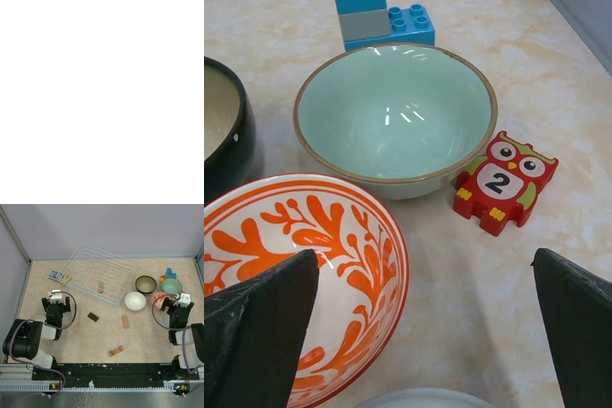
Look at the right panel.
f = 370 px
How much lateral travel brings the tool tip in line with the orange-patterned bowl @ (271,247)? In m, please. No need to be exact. left by 0.09 m
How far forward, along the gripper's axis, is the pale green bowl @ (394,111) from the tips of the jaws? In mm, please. 134 mm
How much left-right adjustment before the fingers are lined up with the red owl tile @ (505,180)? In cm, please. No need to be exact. right by 5 cm
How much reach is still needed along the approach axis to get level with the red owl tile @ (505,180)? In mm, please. 90 mm
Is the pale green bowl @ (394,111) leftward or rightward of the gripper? left
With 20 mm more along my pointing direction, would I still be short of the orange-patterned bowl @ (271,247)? yes
